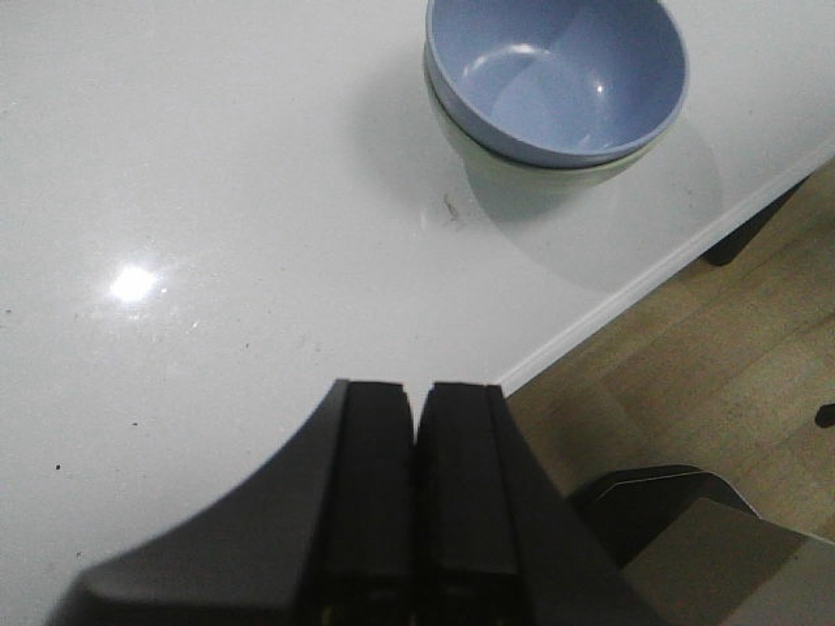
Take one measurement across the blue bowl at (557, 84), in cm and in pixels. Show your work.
Physical span ≈ 12.5 cm
Edge pixels: (432, 84), (685, 84)
Span in pixels = 685 - 432 = 253 px
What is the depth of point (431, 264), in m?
0.344
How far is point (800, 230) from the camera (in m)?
1.251
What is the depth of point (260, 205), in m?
0.356
